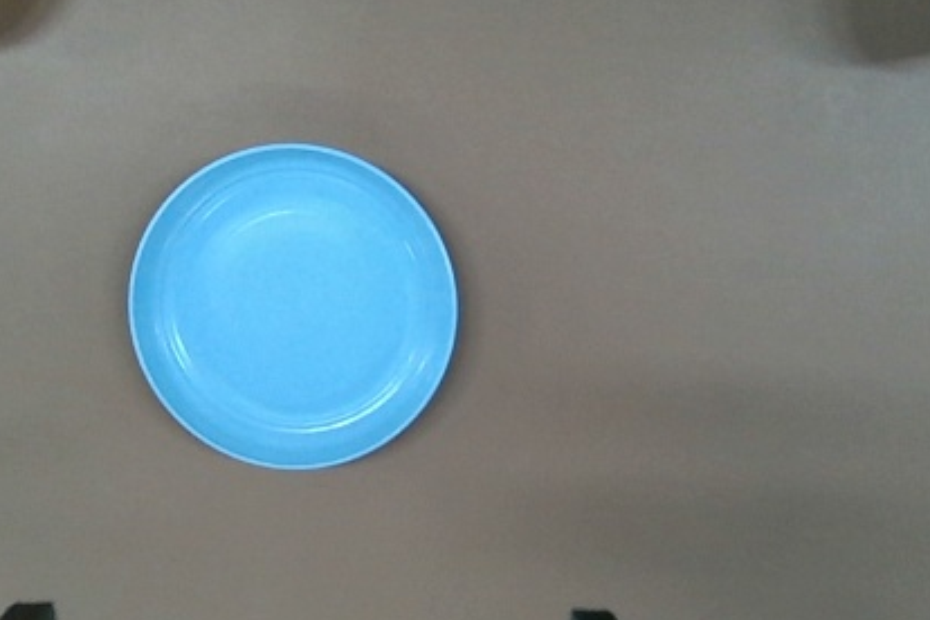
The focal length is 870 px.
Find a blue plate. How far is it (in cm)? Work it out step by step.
Position in the image: (290, 288)
Edges: (293, 144), (293, 468)
Span in pixels = 468 - 144 = 324 px
True span ≈ 19.9 cm
Distance = focal length · true span / span in pixels = 870 · 19.9 / 324 = 53.4 cm
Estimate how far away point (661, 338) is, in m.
0.543
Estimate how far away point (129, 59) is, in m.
0.528
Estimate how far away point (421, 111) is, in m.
0.527
